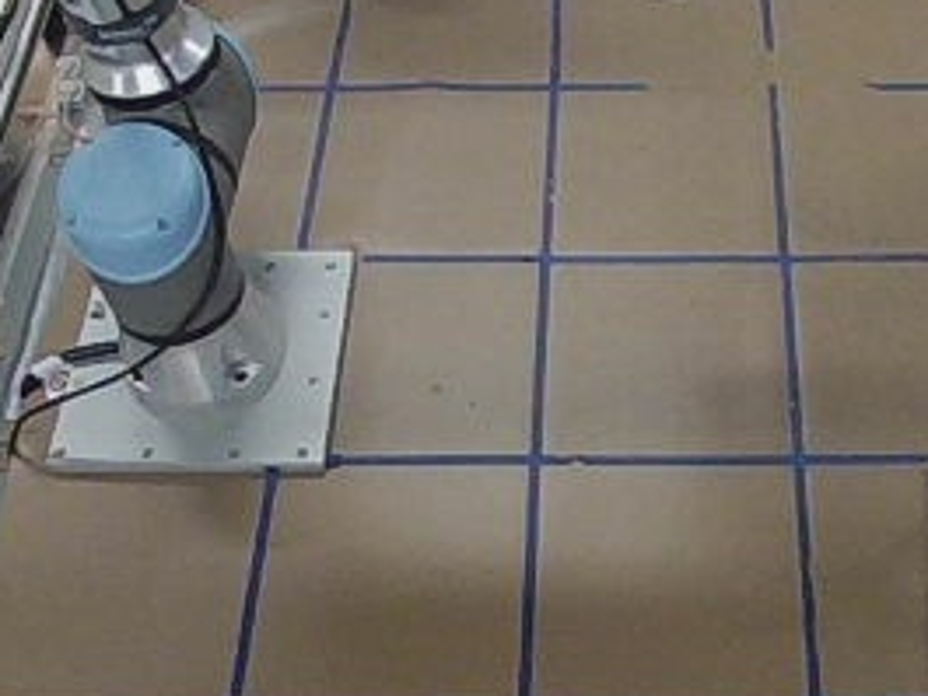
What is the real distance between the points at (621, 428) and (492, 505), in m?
0.141
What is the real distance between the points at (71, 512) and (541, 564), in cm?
42.5
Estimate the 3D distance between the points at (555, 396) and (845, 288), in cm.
30.8
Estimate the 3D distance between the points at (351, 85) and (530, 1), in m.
0.237
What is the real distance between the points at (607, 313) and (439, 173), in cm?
25.7
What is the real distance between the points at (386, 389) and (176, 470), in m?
0.203
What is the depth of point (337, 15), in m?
1.479
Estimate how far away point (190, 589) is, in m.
1.119
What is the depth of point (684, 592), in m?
1.115
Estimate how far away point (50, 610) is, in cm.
110.8
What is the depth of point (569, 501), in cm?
115.8
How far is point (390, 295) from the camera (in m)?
1.275
